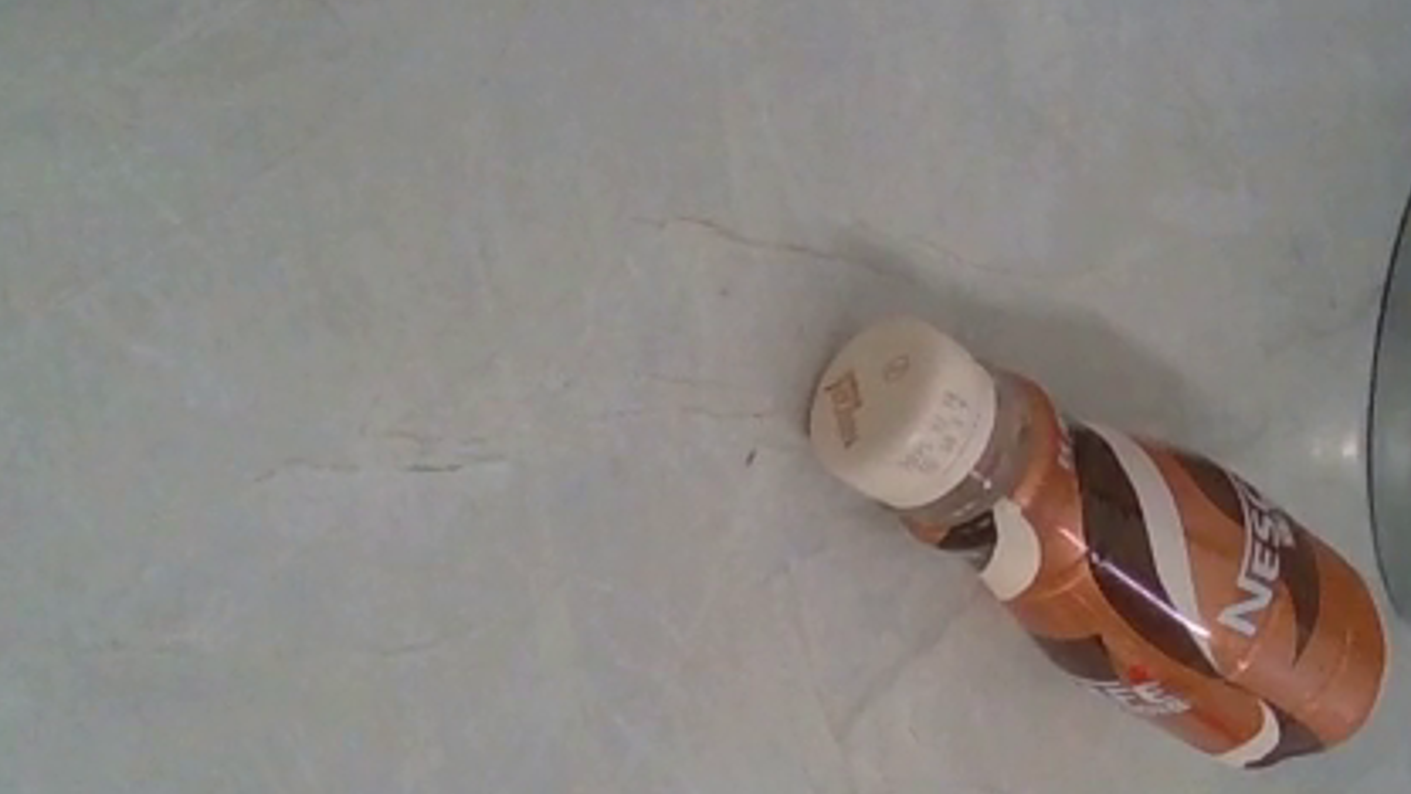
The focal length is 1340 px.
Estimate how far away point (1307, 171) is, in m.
0.402
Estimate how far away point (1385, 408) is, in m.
0.467
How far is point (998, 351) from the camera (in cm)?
29.7
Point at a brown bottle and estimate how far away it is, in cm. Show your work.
Pixel: (1168, 588)
Edge pixels: (1038, 638), (1157, 445)
Size in the image = sqrt((1157 - 1038)^2 + (638 - 445)^2) = 227 px
True size: about 4.7 cm
Depth = focal length * true size / size in the image = 1340 * 4.7 / 227 = 27.7 cm
